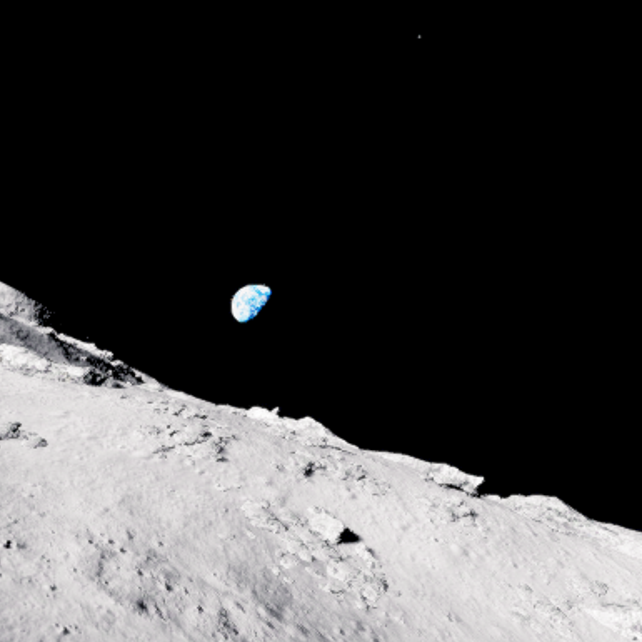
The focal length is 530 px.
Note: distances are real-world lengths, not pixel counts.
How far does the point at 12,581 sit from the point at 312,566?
15.3m

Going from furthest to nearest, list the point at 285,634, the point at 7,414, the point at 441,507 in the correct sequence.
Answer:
the point at 441,507 → the point at 7,414 → the point at 285,634

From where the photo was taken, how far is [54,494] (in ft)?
90.9

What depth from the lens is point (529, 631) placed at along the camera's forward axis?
28.0 metres

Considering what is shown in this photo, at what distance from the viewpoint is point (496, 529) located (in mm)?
40519

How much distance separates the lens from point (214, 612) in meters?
20.2

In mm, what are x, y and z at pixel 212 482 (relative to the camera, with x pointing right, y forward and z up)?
(-7103, 34483, -10939)

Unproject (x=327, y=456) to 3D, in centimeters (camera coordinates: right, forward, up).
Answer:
(66, 4601, -1228)

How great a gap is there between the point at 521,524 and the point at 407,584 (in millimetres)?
18514

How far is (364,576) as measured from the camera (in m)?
28.1

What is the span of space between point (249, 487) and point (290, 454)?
927 centimetres

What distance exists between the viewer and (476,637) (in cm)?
2595

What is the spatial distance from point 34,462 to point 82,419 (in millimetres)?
9968

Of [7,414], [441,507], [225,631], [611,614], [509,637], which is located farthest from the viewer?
[441,507]

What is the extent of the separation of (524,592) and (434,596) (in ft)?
24.1

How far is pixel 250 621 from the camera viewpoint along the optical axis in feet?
67.2

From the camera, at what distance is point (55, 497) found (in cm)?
2733

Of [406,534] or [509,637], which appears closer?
[509,637]

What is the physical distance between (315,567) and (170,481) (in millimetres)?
11049

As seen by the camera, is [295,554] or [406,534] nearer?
[295,554]

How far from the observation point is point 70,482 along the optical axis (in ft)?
97.9

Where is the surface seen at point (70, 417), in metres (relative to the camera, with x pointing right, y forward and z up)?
(-18.83, 40.76, -7.70)

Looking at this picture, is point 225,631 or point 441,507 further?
point 441,507
